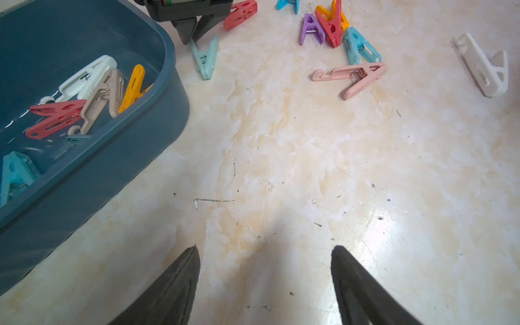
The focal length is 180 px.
Q1. Suppose the picture is mirrored top-to-bottom. Is the blue clothespin at (358,45) then to the left or right of the orange clothespin at (134,91)?
A1. Right

Q2. If this image is rotated 90 degrees clockwise, would the blue clothespin at (358,45) end up below or above the gripper?
A2. Below

Q3. Which image half, right or left, should the arm drop a lid in so it shares a side with the orange clothespin at (134,91)?
A3. Left

